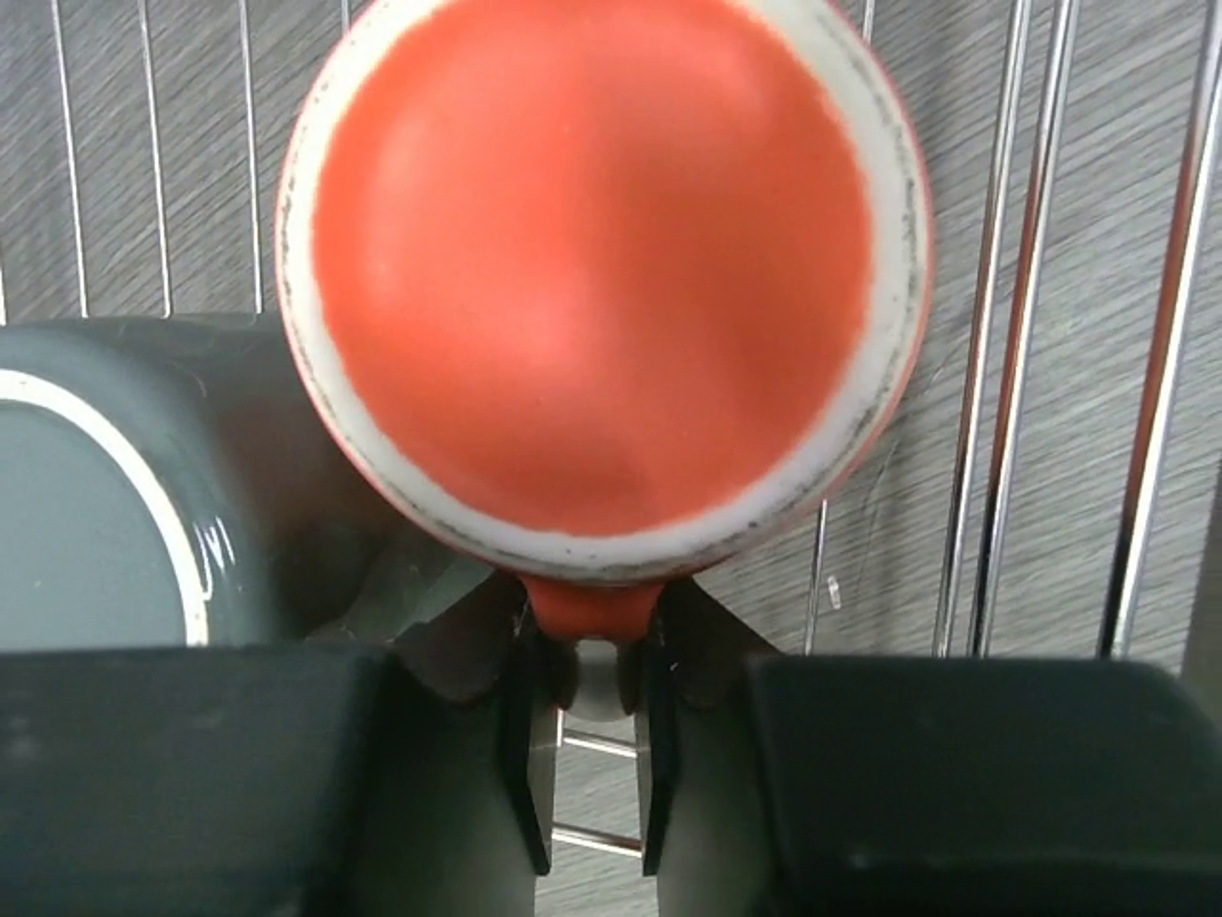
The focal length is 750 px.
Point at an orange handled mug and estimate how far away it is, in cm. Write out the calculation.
Position in the image: (604, 256)
Edge pixels: (285, 320), (923, 320)
Apparent size = 923 - 285 = 638 px
True size: about 6.3 cm
Distance from the camera = focal length * true size / apparent size = 750 * 6.3 / 638 = 7.4 cm
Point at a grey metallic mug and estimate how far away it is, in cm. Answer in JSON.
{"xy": [184, 505], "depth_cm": 10.3}
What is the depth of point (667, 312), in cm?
7.2
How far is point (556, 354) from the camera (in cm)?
7.3
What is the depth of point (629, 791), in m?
0.217
